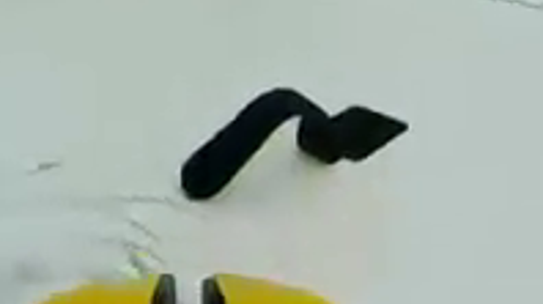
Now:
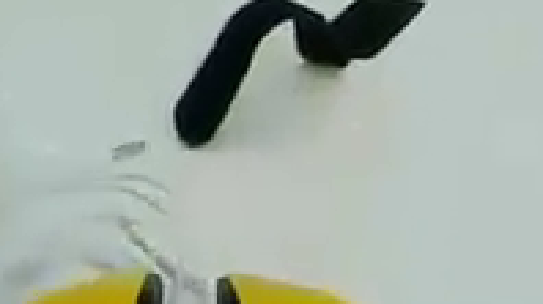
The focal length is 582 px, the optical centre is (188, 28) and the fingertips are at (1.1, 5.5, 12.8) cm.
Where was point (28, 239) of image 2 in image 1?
[26, 248]
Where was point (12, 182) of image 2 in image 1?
[9, 192]
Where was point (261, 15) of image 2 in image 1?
[277, 106]
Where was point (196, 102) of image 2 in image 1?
[204, 166]
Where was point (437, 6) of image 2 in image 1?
[418, 130]
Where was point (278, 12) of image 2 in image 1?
[290, 106]
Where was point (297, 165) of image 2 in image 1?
[289, 236]
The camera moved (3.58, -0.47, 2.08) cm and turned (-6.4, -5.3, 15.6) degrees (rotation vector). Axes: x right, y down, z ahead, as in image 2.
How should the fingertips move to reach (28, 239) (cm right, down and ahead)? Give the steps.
Same point in image 1: (26, 248)
Lens distortion: large, but it has little effect on this depth
With the camera's turn undone = (26, 248) rotated by (6.4, 5.3, -15.6) degrees = (140, 200)
Disparity in x = 140 − 28 = 112 px
Pixels from centre = 140 − 188 = -48 px
Depth = (focal length × move right − pixels from centre × move ahead) / disparity = (582 × 3.58 − (-48) × 2.08) / 112 = (2083.56 − (-99.84)) / 112 = 2183.4 / 112 = 19.5 cm
Right of the camera ≈ -5.8 cm
Down from the camera ≈ 7.7 cm
Offset = (right, down, depth) − fingertips = (-5.8, 7.7, 19.5) − (1.1, 5.5, 12.8) = (-6.9, 2.2, 6.7) cm
Between the fingers? no
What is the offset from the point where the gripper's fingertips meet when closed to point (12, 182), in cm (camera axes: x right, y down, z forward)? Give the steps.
Same point in image 1: (9, 192)
Lens distortion: large, but it has little effect on this depth
With the camera's turn undone = (9, 192) rotated by (6.4, 5.3, -15.6) degrees = (109, 154)
Disparity in x = 109 − 12 = 97 px
Pixels from centre = 109 − 188 = -79 px
Depth = (focal length × move right − pixels from centre × move ahead) / disparity = (582 × 3.58 − (-79) × 2.08) / 97 = (2083.56 − (-164.32)) / 97 = 2247.88 / 97 = 23.2 cm
Right of the camera ≈ -7.4 cm
Down from the camera ≈ 6.5 cm
Offset = (right, down, depth) − fingertips = (-7.4, 6.5, 23.2) − (1.1, 5.5, 12.8) = (-8.5, 1.0, 10.4) cm
Between the fingers? no
